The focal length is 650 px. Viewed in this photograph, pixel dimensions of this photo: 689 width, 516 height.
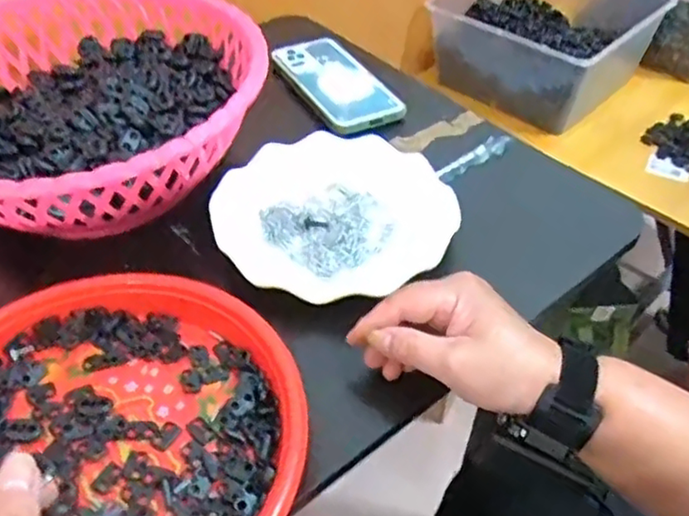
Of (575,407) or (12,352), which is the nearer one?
(575,407)

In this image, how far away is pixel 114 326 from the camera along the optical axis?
0.45m

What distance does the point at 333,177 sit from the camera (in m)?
0.56

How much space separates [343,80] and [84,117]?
0.26 m

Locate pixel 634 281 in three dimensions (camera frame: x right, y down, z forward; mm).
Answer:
(648, 53, 1459)

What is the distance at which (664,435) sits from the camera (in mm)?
367

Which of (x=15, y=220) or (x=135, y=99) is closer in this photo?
(x=15, y=220)

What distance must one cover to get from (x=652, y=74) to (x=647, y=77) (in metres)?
0.01

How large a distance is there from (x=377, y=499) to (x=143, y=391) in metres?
0.74

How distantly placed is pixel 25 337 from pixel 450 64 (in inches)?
32.43

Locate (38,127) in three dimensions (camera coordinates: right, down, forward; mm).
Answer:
(-239, -102, 511)

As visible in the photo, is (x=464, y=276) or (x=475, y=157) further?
(x=475, y=157)

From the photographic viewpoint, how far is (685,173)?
95.1cm

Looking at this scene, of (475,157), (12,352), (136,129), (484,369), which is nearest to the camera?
(484,369)

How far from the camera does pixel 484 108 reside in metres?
1.07

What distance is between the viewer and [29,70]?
60.6 cm

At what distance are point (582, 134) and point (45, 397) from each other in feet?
2.74

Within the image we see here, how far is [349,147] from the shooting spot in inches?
22.32

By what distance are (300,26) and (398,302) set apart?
48.1 cm

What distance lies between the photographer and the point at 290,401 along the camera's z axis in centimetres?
39.8

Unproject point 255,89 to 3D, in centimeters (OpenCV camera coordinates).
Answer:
(-6.7, -12.7, 49.0)

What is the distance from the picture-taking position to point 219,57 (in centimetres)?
58.1

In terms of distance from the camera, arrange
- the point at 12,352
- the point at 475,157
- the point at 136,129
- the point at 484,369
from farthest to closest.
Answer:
1. the point at 475,157
2. the point at 136,129
3. the point at 12,352
4. the point at 484,369
